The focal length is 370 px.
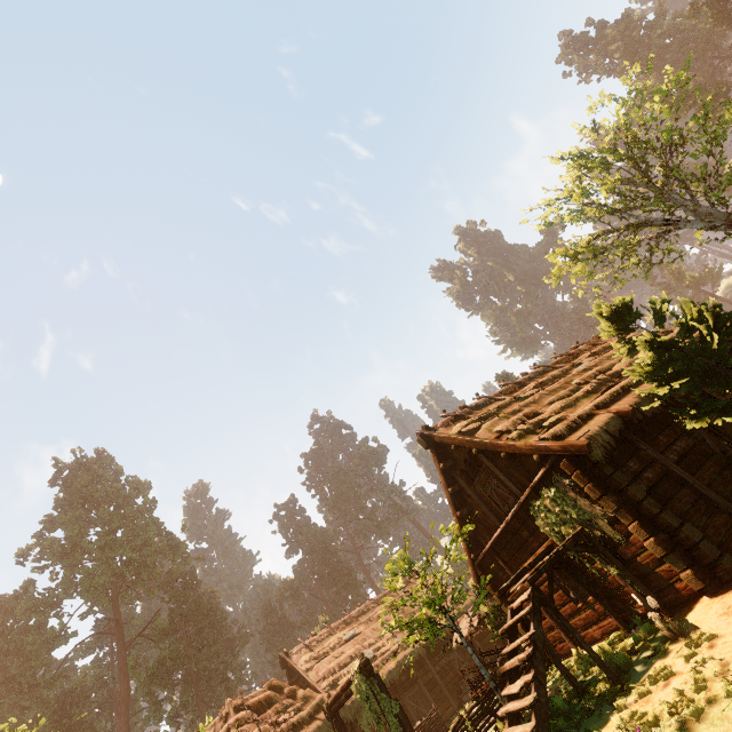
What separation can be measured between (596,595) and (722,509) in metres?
3.56

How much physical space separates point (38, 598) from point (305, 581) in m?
35.6

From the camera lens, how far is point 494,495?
42.1ft

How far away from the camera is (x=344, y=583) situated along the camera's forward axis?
188 ft

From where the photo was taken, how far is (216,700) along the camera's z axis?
44812mm

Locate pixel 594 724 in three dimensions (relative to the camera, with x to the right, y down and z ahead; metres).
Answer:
(4.03, 6.33, 6.46)

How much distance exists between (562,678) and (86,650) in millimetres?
80144

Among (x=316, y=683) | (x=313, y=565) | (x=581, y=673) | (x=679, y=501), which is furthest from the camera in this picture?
(x=313, y=565)

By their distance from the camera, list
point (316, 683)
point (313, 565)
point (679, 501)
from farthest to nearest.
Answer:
point (313, 565), point (316, 683), point (679, 501)

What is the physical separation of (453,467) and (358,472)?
6403 cm

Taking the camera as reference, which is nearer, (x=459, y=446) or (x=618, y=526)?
(x=618, y=526)

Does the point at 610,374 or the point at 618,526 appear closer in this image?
the point at 618,526

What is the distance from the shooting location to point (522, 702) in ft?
22.5

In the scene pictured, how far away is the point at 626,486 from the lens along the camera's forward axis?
8328 millimetres

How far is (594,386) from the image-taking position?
1250 cm

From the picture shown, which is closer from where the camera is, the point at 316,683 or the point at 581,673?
the point at 581,673

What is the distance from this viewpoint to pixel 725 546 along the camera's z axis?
7730mm

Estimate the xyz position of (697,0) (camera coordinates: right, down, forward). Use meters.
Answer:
(39.10, -43.15, 43.22)

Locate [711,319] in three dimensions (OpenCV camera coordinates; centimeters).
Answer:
(755, -101, 798)

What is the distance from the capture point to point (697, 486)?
866 centimetres

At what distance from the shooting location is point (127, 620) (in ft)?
204

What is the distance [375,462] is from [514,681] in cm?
6950

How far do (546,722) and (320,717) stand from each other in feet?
48.2
